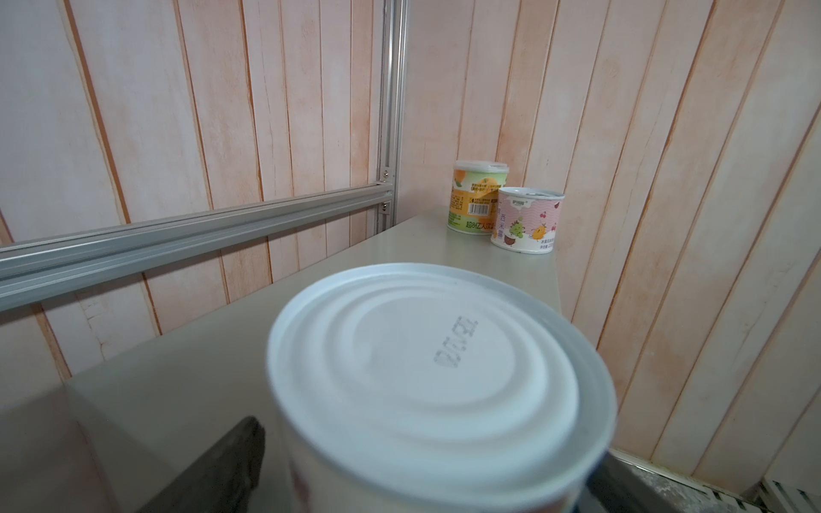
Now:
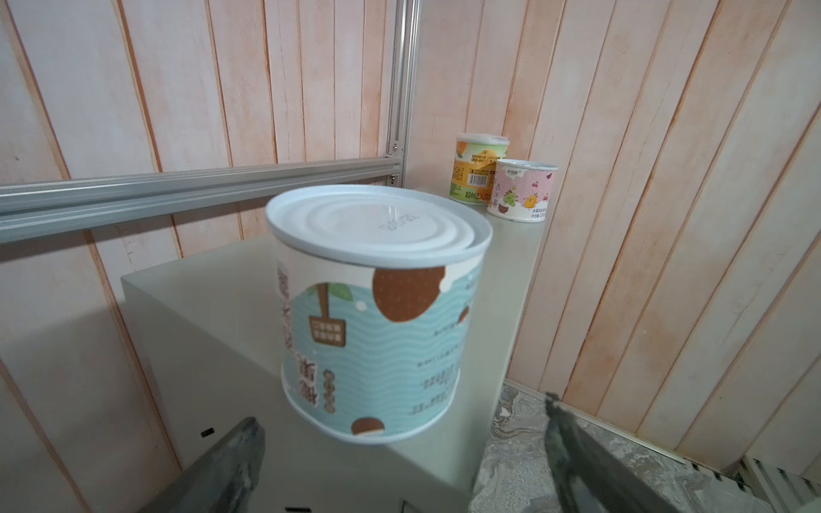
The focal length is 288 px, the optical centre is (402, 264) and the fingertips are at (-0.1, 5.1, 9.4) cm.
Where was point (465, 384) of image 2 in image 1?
out of view
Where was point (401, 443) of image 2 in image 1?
out of view
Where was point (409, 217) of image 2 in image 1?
[464, 324]
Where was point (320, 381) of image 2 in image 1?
out of view
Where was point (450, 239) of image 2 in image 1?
[542, 393]
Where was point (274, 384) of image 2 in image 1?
out of view
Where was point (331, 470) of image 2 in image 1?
out of view
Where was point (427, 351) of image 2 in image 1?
out of view
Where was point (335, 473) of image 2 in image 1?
out of view
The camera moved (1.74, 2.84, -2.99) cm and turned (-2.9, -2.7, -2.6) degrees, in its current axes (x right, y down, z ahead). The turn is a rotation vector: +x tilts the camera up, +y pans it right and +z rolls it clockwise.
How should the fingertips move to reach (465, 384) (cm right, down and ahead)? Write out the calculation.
Match in image 1: out of view, so can't triangulate
Depth: about 12.0 cm
Right of the camera: about 2.6 cm
Down from the camera: about 4.7 cm
From the fingertips = (right, down, depth) - fingertips = (2.6, 4.7, 12.0) - (-0.1, 5.1, 9.4) = (2.7, -0.4, 2.6) cm
If I closed now, would that point be between the fingertips? no
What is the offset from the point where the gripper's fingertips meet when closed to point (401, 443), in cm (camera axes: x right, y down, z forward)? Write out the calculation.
Match in image 1: out of view, so can't triangulate
Depth: about 9.4 cm
Right of the camera: about 0.0 cm
Down from the camera: about 5.5 cm
From the fingertips = (right, down, depth) - fingertips = (0.0, 5.5, 9.4) - (-0.1, 5.1, 9.4) = (0.1, 0.4, 0.0) cm
If I closed now, would that point be between the fingertips? yes
